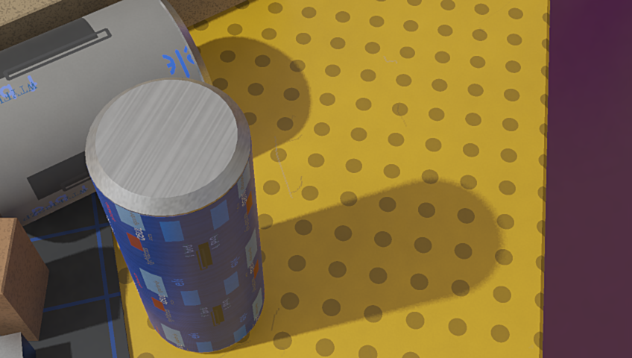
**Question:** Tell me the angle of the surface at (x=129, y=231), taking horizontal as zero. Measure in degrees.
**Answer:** 90

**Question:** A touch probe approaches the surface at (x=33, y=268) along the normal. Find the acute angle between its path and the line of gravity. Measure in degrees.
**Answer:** 90

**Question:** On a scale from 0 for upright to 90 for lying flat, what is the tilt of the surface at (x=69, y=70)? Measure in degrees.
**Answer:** 80

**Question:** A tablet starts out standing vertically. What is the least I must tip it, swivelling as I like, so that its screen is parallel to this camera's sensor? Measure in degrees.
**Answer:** 59

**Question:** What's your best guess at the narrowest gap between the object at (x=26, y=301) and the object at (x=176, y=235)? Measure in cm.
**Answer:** 5

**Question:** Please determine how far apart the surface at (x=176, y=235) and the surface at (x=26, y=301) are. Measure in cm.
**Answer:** 12

